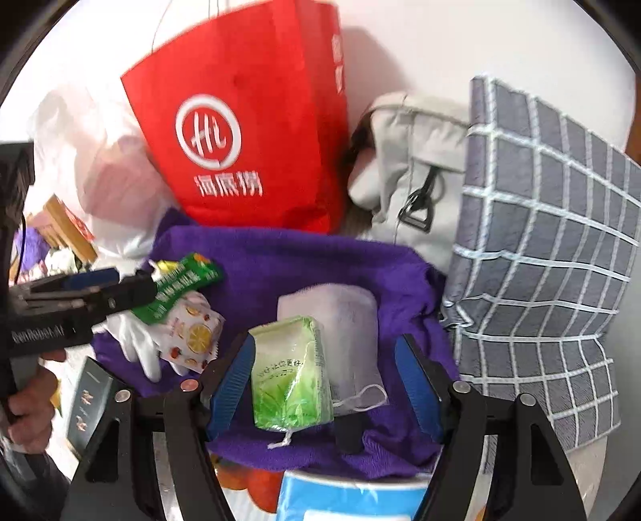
Input: Determine whether pixel (484, 388) is positioned at a distance of less than 10 cm from the camera.
Output: Nope.
Input: Could you check which is nearer to the camera, pixel (306, 86) or pixel (214, 144)?
Output: Pixel (306, 86) is closer.
Input: Say the depth of pixel (291, 103). Answer in centimetres. Round it.
Output: About 16 cm from the camera.
Input: camera to pixel (398, 456) distance pls
Answer in centimetres. Round it.
Output: Somewhere near 12 cm.
Input: What is the distance between the camera and pixel (414, 258) in centimetres? Round it.
Output: Depth: 22 cm.
Input: What's the camera's distance to pixel (236, 134) in centimetres? Round it.
Output: Maybe 19 cm.
Input: How far off is pixel (291, 103) from pixel (214, 144) in centimetres? Round it.
Output: My estimate is 9 cm.
